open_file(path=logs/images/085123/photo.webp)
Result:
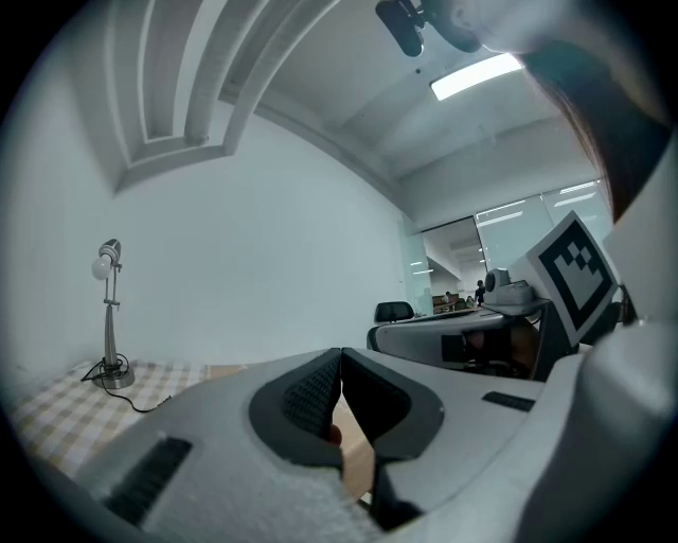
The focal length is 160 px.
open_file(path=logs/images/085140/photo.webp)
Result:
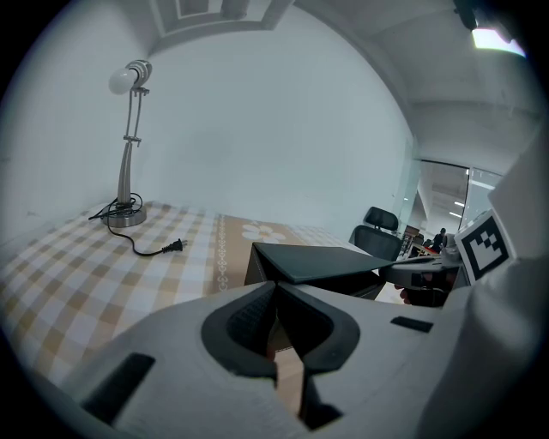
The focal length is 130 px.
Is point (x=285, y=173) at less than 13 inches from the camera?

No.

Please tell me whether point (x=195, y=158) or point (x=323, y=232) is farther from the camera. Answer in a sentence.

Between point (x=195, y=158) and point (x=323, y=232), the greater distance from the camera belongs to point (x=323, y=232).

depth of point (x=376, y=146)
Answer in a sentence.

Point (x=376, y=146) sits 34 inches from the camera.

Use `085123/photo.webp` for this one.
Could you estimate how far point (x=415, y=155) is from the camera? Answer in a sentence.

In camera coordinates, point (x=415, y=155) has a depth of 93 inches.

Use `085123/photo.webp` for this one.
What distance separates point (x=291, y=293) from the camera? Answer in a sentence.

The range from the camera to point (x=291, y=293) is 34 inches.

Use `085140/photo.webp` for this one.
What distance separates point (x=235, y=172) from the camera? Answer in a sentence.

Point (x=235, y=172) appears at a camera distance of 22 inches.

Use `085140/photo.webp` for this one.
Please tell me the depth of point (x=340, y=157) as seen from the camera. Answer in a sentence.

The z-distance from the camera to point (x=340, y=157) is 29 inches.

